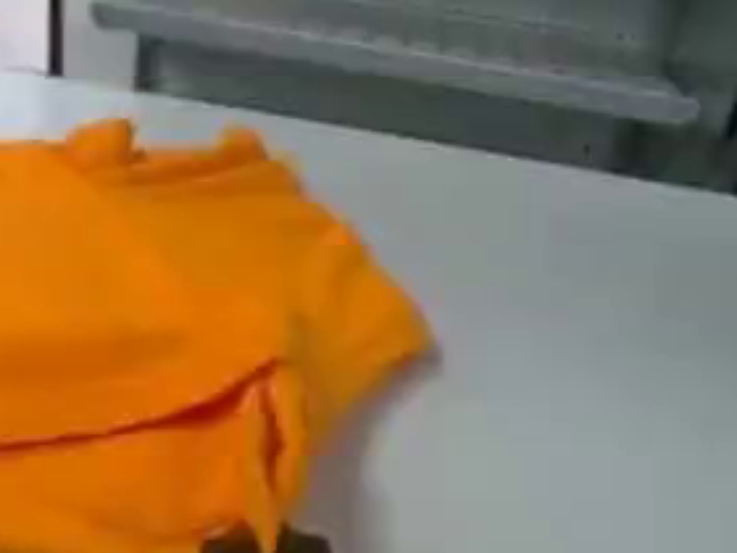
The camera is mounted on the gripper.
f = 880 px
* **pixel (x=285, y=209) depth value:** 47.9 cm
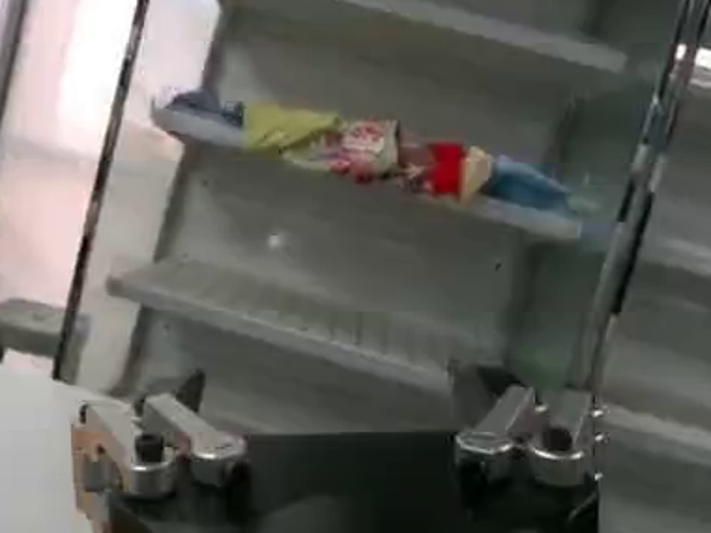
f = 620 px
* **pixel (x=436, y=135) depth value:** 158.0 cm
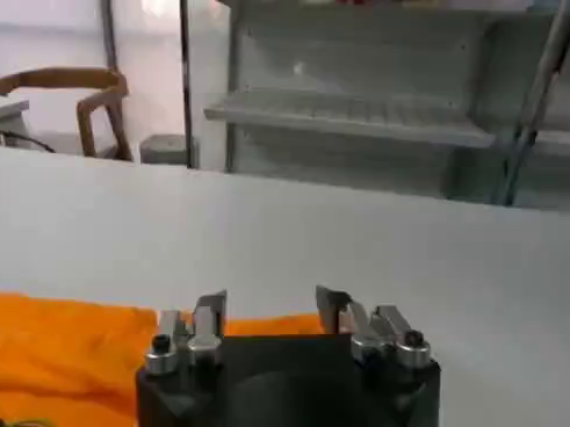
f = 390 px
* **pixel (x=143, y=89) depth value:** 191.3 cm
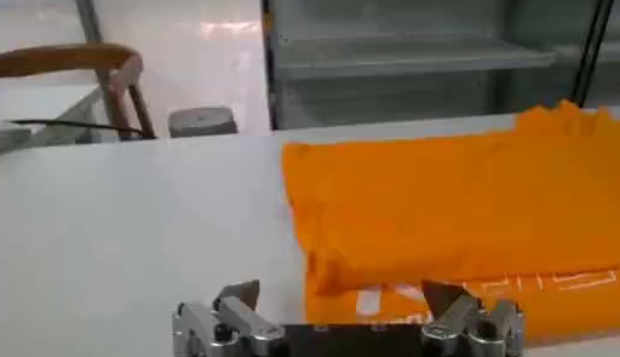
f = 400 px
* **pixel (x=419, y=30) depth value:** 154.1 cm
